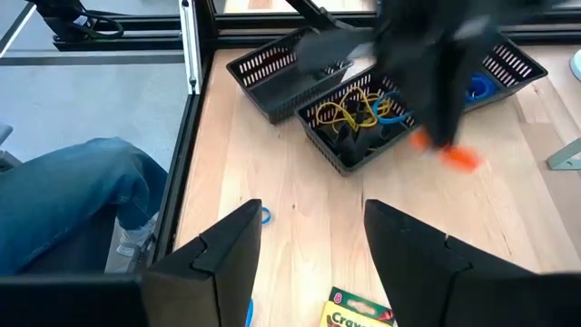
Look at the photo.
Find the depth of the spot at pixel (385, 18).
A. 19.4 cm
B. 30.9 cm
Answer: A
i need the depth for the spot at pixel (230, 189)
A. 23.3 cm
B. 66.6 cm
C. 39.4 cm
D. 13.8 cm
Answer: C
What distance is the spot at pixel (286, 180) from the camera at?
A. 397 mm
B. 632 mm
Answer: A
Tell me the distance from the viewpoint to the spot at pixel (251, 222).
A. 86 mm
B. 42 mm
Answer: A
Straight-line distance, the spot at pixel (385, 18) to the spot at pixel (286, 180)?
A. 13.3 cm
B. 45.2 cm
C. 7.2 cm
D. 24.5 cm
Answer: D
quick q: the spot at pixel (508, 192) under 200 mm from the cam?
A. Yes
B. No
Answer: B
